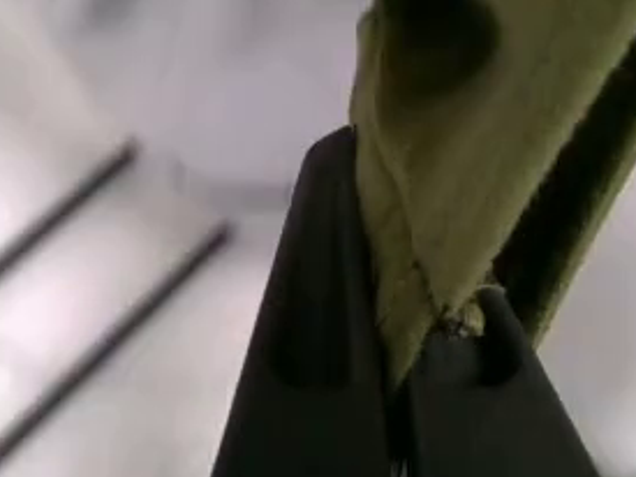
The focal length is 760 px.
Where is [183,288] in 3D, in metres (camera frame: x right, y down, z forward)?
(-0.133, 0.048, 0.742)

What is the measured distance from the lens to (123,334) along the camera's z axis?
0.722m

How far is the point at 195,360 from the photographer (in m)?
0.715

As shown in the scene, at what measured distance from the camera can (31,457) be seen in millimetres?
672

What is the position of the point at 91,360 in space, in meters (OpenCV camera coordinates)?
(-0.213, 0.113, 0.710)

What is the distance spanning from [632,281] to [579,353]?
0.098 metres

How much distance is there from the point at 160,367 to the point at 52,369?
10.1 centimetres

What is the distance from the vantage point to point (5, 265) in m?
0.747

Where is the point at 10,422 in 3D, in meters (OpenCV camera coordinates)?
(-0.278, 0.165, 0.684)

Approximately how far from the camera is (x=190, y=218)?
773 mm

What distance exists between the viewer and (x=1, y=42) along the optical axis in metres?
0.860

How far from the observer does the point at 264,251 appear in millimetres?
768

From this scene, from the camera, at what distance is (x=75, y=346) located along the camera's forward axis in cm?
71.7

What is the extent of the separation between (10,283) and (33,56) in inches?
11.16

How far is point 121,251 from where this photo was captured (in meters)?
0.756

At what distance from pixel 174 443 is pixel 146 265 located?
175 millimetres

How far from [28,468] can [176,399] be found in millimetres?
139
